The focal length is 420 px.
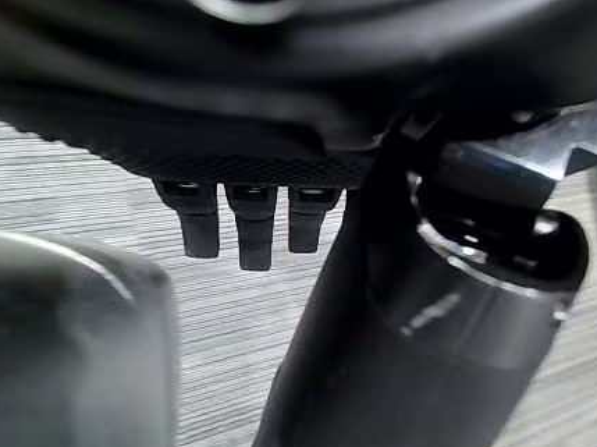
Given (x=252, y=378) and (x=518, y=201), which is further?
(x=252, y=378)

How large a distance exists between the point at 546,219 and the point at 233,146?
0.049 metres

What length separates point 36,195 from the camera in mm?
551

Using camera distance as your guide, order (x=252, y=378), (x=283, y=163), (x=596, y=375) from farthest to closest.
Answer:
(x=596, y=375), (x=252, y=378), (x=283, y=163)

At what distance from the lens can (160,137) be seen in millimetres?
71

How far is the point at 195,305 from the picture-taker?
0.596 metres

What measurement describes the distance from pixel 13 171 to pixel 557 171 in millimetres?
629

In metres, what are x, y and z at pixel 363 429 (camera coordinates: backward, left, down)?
(-0.071, -0.011, 0.036)

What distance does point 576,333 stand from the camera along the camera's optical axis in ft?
2.810

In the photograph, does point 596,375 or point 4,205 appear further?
point 596,375

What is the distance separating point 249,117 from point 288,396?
52 mm

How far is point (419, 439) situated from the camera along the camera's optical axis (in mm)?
69

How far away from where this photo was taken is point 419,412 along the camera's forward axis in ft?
0.221

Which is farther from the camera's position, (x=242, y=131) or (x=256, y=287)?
(x=256, y=287)

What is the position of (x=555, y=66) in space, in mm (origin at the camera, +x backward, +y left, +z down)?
(-58, -34, -21)

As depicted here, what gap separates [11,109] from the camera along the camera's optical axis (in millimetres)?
68

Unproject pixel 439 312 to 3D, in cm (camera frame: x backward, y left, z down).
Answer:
(-6.0, -2.0, 1.3)

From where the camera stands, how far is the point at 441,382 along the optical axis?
64 mm

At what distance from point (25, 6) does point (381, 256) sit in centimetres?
5.6

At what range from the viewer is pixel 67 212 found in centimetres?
56.0

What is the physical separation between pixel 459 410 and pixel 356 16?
59 mm

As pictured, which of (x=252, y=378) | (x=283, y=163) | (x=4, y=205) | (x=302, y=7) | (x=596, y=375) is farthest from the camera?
(x=596, y=375)

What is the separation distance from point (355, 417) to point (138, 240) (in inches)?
22.11
